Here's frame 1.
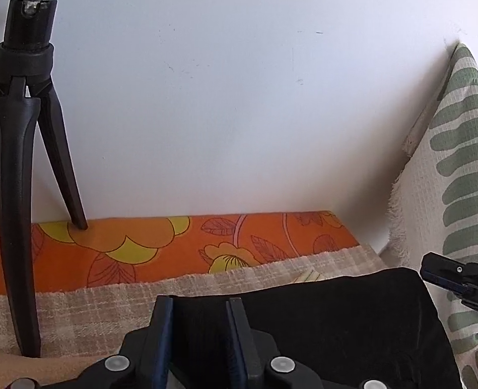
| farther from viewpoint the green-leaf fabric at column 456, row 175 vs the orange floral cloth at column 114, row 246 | The green-leaf fabric. |
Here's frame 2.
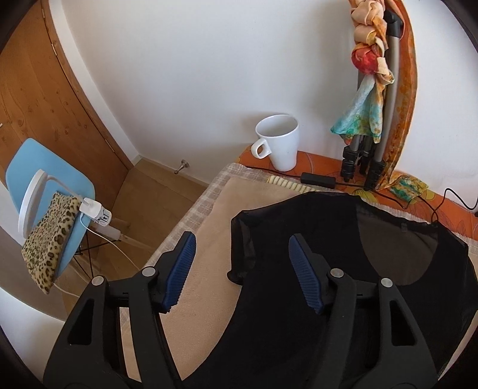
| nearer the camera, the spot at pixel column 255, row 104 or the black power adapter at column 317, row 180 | The black power adapter at column 317, row 180. |
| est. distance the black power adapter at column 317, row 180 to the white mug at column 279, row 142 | 4.0 in. |
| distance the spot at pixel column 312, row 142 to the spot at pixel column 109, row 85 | 41.3 in. |
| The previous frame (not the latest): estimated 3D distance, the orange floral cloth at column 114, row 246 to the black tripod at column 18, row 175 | 5.7 in. |
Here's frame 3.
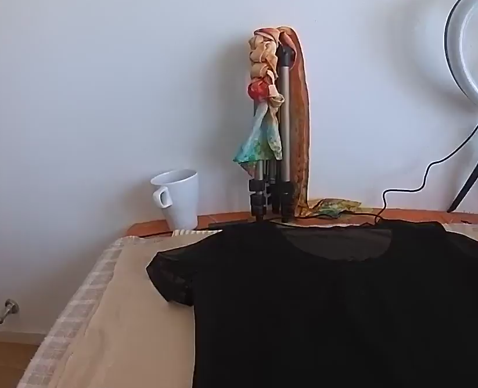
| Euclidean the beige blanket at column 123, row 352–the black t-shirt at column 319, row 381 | 8.1 in. |
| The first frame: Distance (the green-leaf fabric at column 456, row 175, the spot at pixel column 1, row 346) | 23.7 in. |
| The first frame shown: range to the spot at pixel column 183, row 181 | 11.9 in. |
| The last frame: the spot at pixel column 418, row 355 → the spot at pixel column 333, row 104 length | 17.5 in. |
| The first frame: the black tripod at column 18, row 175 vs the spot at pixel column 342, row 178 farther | The spot at pixel column 342, row 178. |
